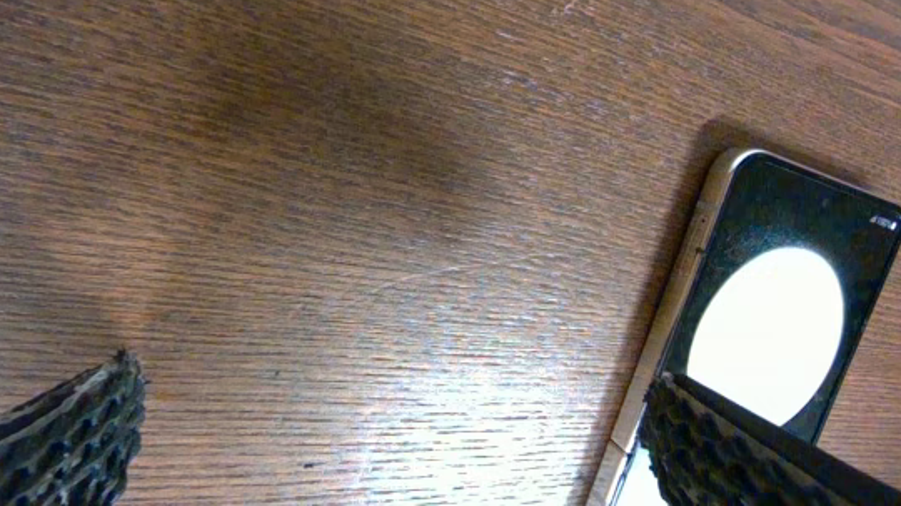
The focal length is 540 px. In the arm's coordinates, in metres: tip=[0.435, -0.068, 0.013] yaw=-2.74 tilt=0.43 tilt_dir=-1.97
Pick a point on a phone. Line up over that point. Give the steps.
Phone: at (780, 314)
Where the gripper would land: (368, 349)
Gap right in the image ≈ 0.114 m
Gap up in the image ≈ -0.003 m
Image right, in the arm's axes = (cos(yaw), sin(yaw)) = (cos(-2.74), sin(-2.74)) = (-0.920, -0.391)
Image up, in the arm's axes = (-sin(yaw), cos(yaw)) = (0.391, -0.920)
Move = gap right × image right + gap up × image up = 0.114 × (-0.920, -0.391) + (-0.003) × (0.391, -0.920) = (-0.106, -0.042) m
New position = tip + move = (0.435, -0.068) + (-0.106, -0.042) = (0.329, -0.110) m
Distance to move = √((-0.106)² + (-0.042)²) = 0.114 m
Lined up before moving (within 0.02 m)? 0.114 ≥ 0.02, so no
